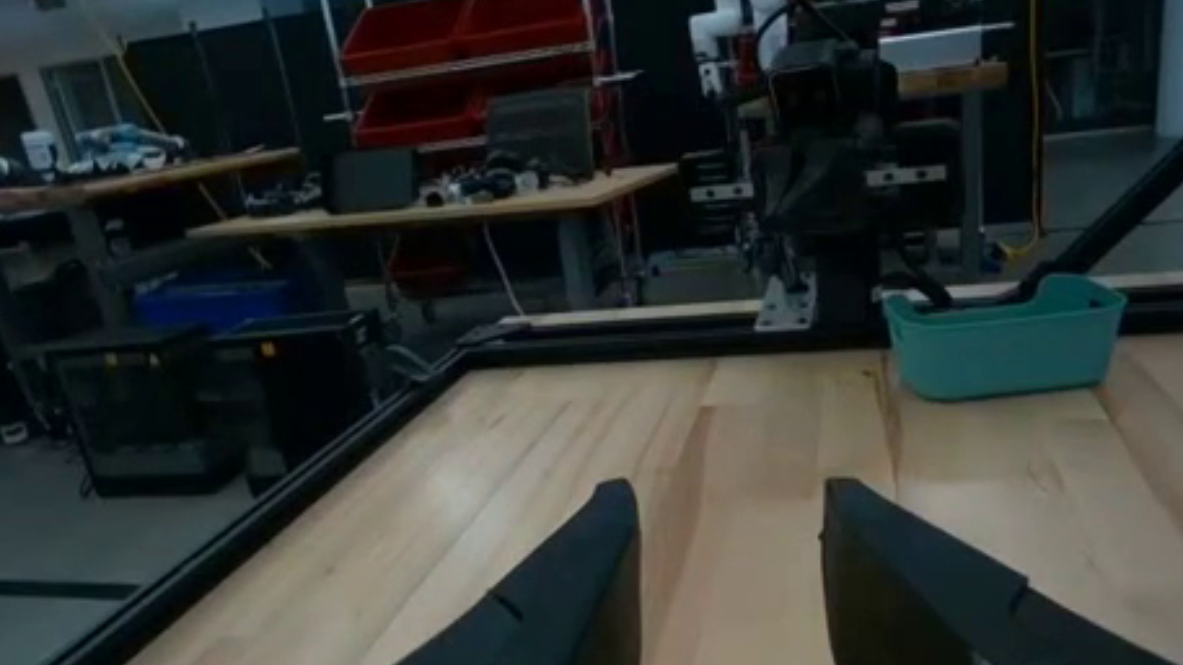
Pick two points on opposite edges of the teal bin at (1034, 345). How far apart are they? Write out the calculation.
Real size ≈ 15.2 cm
Edges: (893, 350), (1120, 325)
Size in pixels = √((1120 − 893)² + (350 − 325)²) = 228 px
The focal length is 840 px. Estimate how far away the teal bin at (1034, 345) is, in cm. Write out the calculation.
Distance = focal length × real size ÷ size in pixels = 840 × 15.2 ÷ 228 = 56.0 cm
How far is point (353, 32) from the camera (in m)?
3.693
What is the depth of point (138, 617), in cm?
44.6
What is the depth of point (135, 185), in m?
3.200
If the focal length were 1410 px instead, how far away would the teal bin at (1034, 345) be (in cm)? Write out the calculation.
Distance = focal length × real size ÷ size in pixels = 1410 × 15.2 ÷ 228 = 94.0 cm
